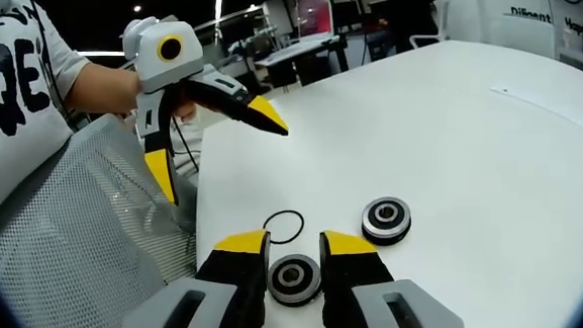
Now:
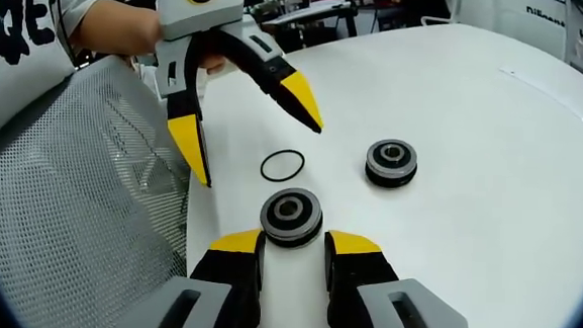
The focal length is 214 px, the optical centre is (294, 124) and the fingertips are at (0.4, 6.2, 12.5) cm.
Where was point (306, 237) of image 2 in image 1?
[307, 299]
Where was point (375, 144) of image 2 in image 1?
[370, 204]
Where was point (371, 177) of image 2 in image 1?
[367, 236]
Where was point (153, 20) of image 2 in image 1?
[133, 79]
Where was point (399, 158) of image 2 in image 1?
[393, 218]
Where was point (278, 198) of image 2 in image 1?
[281, 265]
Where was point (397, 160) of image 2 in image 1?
[391, 220]
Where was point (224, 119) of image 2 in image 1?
[223, 173]
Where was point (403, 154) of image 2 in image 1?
[397, 213]
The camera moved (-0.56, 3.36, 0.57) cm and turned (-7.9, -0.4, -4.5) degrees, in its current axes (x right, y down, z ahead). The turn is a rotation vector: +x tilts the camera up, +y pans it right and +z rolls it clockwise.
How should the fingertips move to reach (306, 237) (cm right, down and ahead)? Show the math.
In image 1: (307, 299)
Lens distortion: too large to triangulate
Depth ≈ 12.2 cm
Right of the camera ≈ 0.8 cm
Down from the camera ≈ 7.1 cm
From the fingertips = (right, down, depth) - fingertips = (0.8, 7.1, 12.2) - (0.4, 6.2, 12.5) = (0.4, 0.9, -0.3) cm
Between the fingers? yes
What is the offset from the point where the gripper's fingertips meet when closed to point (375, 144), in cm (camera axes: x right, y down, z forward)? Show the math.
In image 1: (370, 204)
Lens distortion: too large to triangulate
Depth ≈ 17.2 cm
Right of the camera ≈ 6.9 cm
Down from the camera ≈ 1.7 cm
From the fingertips = (right, down, depth) - fingertips = (6.9, 1.7, 17.2) - (0.4, 6.2, 12.5) = (6.5, -4.5, 4.7) cm
Between the fingers? no
